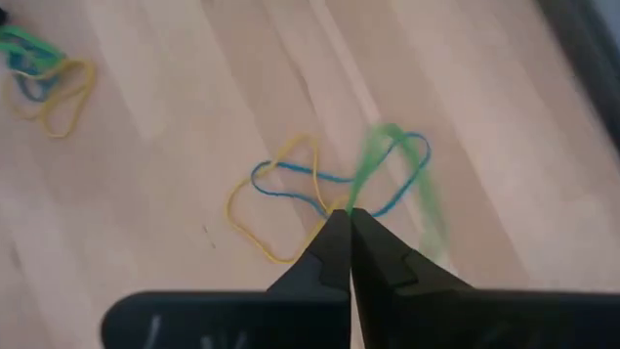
Query: How far does pixel (60, 65) lie from the point of view of this shot?
(A) 267 mm
(B) 127 mm
Result: A
Query: What's the depth to pixel (535, 217)?
(A) 347 mm
(B) 244 mm
(C) 494 mm
Result: B
Query: How far is pixel (568, 153) from where the picture was taken?
(A) 95 mm
(B) 59 mm
(C) 243 mm
(D) 152 mm
Result: C
